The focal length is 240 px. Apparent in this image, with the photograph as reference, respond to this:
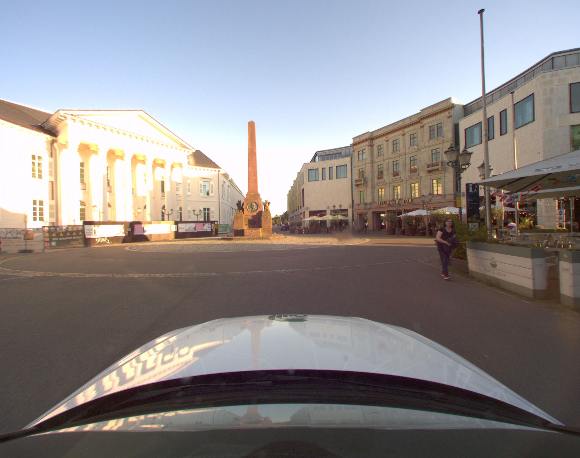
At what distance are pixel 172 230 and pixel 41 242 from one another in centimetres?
1492

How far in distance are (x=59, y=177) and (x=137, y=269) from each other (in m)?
32.0

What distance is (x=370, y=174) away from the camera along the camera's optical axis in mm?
41977

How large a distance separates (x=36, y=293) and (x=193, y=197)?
42.7 meters

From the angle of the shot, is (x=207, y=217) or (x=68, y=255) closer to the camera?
(x=68, y=255)

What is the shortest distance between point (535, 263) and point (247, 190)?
20640 millimetres

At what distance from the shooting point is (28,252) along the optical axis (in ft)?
59.8

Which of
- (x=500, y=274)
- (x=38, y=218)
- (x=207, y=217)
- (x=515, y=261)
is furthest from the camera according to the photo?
(x=207, y=217)

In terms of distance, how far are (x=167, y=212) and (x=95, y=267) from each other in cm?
3092

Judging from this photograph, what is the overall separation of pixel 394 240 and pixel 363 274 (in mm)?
13560

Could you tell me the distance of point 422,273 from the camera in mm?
7160

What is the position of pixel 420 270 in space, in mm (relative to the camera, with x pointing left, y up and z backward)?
(-4067, -1264, -7650)

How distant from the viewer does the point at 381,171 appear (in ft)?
134

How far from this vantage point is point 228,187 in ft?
189

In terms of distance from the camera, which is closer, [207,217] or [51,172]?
[51,172]

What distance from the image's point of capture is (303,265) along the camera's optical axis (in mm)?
8766

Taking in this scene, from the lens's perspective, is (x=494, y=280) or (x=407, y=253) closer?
(x=494, y=280)

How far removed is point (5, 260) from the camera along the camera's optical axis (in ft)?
46.5

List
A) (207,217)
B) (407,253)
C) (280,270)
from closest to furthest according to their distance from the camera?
(280,270)
(407,253)
(207,217)

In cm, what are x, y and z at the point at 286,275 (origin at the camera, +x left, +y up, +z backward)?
(10, -135, -721)

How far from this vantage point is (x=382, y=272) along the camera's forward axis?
7336 mm

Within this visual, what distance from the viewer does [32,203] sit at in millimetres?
27189

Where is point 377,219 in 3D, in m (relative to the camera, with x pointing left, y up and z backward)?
(-15.19, 1.61, -42.01)
